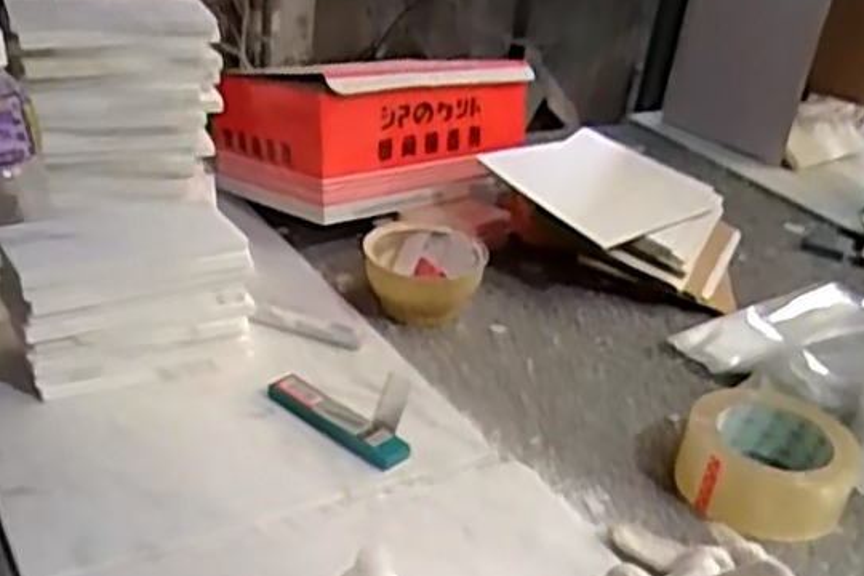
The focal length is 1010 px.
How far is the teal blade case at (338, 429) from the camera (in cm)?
66.5
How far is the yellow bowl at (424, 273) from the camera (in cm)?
82.9
